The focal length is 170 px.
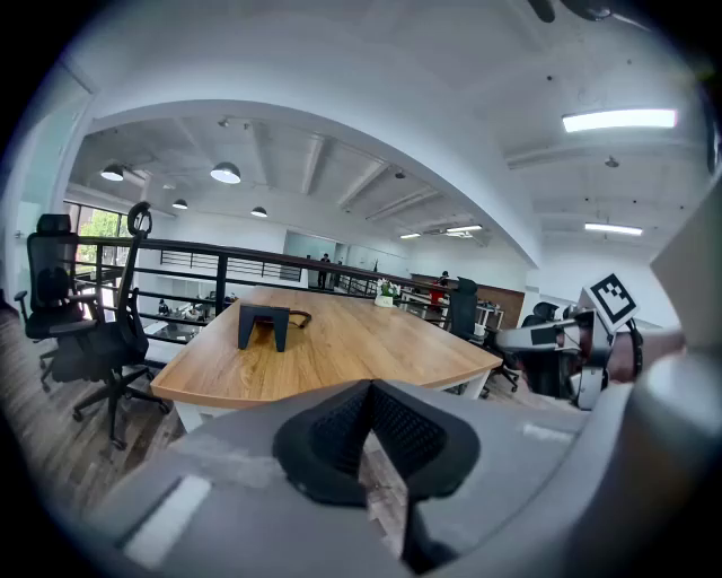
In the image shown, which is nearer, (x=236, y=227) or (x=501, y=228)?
(x=501, y=228)

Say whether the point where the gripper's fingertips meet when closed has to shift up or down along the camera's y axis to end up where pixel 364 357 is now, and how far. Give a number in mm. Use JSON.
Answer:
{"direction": "down", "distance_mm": 127}

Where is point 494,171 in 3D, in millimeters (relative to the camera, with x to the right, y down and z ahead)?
(1998, -1839, 1909)

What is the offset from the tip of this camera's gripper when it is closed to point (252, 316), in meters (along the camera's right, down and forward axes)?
(-0.264, 0.006, 0.236)

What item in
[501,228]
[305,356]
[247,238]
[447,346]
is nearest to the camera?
[305,356]

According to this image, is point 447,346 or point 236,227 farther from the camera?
point 236,227

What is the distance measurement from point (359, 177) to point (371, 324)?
4246 mm

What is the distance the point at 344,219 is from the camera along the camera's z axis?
538.3cm

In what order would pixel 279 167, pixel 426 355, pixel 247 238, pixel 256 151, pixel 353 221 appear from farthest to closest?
pixel 353 221
pixel 247 238
pixel 279 167
pixel 256 151
pixel 426 355

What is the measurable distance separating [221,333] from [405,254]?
638.0cm

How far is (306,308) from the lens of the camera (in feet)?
2.483

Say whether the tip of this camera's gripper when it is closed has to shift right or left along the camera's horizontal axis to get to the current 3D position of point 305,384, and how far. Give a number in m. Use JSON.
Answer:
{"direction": "left", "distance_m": 0.119}

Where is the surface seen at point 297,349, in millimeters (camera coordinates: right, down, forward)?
(-170, 149, 403)

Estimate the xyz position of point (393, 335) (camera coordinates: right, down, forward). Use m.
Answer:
(0.112, 0.176, 0.645)

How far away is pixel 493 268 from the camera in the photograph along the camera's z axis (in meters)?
4.354

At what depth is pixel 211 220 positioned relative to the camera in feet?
11.820

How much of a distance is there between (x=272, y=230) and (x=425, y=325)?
5101 mm

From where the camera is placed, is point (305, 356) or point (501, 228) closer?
point (305, 356)

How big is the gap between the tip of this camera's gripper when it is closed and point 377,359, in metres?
0.360

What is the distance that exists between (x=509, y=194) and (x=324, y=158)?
378.3 cm

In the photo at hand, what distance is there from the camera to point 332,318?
699mm

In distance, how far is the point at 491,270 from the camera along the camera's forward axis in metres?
4.396

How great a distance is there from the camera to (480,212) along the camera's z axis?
2.080 meters

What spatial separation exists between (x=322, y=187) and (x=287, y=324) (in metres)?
5.180

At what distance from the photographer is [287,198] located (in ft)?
14.665

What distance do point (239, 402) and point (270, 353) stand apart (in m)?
0.152

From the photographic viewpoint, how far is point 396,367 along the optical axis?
1.382 feet
